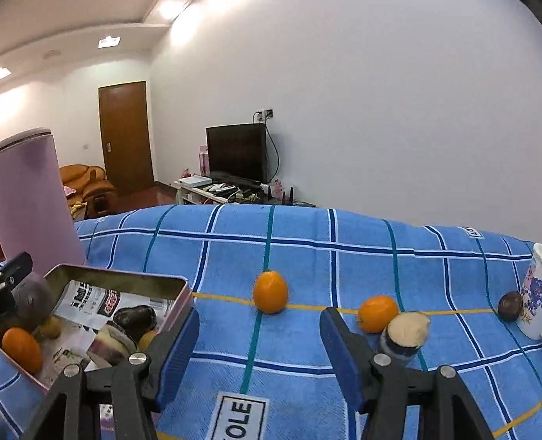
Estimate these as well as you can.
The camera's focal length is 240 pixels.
Of the two, point [114, 95] and point [286, 106], the farther is point [114, 95].
In this image, the depth of point [237, 246] is roughly 0.29 m.
The estimated depth of point [383, 212] from the camera is 1.27 m.
